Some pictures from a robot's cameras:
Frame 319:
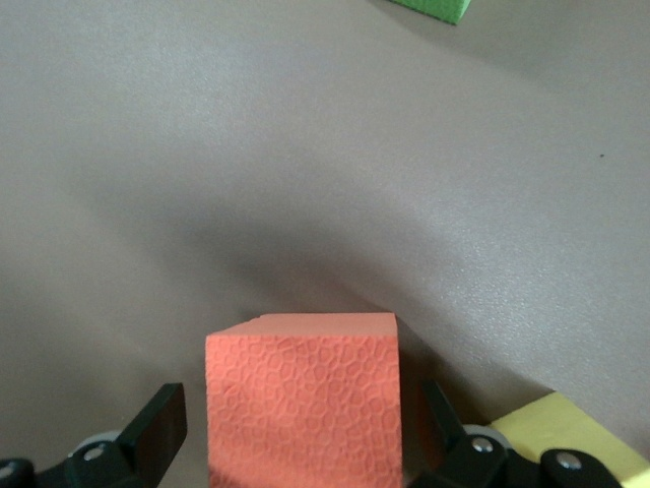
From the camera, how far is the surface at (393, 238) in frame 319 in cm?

17.0

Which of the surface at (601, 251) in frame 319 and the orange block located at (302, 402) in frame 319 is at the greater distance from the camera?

surface at (601, 251) in frame 319

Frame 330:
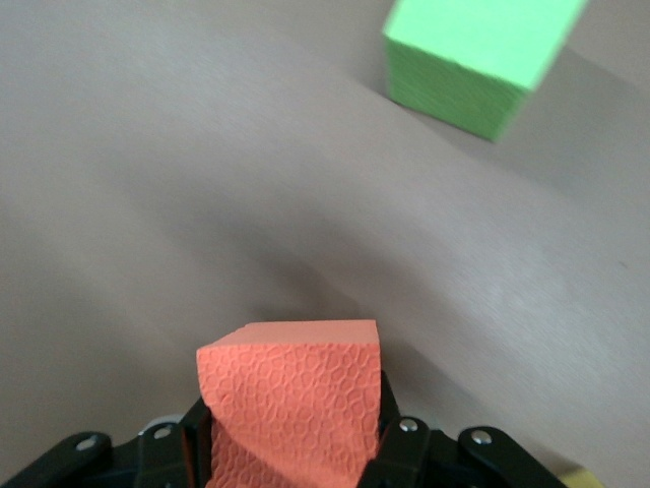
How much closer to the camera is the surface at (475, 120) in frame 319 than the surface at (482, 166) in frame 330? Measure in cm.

2.9

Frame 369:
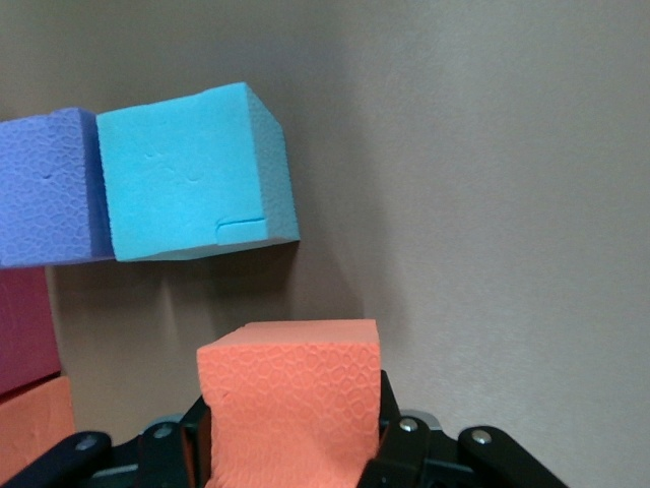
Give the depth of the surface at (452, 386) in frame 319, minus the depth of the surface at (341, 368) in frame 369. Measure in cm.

4.2

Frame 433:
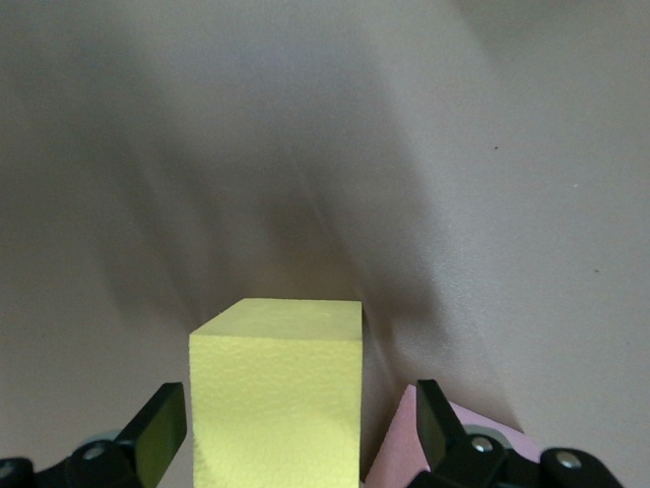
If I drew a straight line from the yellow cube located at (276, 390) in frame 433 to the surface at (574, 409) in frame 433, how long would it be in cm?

15.3

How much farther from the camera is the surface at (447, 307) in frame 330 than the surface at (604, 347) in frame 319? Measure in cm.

4.0

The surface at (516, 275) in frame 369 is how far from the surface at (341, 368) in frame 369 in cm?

11.2

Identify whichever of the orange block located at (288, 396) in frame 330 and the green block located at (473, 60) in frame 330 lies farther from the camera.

green block

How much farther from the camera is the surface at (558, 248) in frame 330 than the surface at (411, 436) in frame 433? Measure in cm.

2.9

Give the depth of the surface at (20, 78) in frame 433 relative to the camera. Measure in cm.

19.4

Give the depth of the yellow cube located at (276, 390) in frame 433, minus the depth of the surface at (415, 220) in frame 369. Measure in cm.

-7.2

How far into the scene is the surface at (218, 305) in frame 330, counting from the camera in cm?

21.9

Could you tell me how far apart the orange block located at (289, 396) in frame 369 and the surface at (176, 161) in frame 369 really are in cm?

9.4

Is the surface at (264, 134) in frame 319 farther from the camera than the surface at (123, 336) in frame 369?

No

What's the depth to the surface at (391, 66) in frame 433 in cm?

18.2

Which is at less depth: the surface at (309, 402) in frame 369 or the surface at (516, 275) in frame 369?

surface at (309, 402) in frame 369

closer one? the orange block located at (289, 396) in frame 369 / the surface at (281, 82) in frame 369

orange block located at (289, 396) in frame 369

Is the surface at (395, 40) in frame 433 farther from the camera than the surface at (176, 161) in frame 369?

Yes

